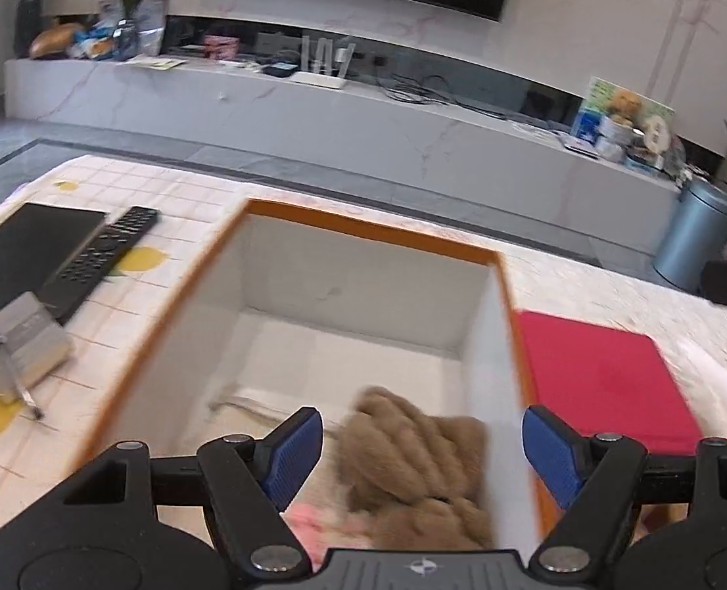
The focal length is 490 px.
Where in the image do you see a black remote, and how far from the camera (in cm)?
(105, 251), 45.4 cm

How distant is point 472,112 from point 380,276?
1.55 metres

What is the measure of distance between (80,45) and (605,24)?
2116mm

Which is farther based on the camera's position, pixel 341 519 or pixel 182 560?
pixel 341 519

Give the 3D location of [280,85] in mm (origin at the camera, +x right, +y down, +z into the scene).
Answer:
(-309, -739, 1612)

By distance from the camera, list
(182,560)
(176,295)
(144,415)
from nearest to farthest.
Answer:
(182,560)
(144,415)
(176,295)

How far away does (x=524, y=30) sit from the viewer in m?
1.57

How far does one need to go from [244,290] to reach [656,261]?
1703mm

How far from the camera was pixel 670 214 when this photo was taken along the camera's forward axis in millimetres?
1607

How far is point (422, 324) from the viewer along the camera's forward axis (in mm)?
420

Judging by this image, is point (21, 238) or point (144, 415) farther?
point (21, 238)

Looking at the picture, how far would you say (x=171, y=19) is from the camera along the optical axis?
5.651 ft

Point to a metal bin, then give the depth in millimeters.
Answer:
(697, 235), 1451 millimeters

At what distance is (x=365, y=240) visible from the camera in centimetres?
38.3

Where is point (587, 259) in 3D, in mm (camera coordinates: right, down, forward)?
(764, -126, 1557)

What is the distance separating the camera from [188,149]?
168.9 cm

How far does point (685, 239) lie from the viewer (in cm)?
149.1

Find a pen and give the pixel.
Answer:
(25,393)

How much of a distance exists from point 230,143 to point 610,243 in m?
1.51

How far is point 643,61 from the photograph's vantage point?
152.3 cm
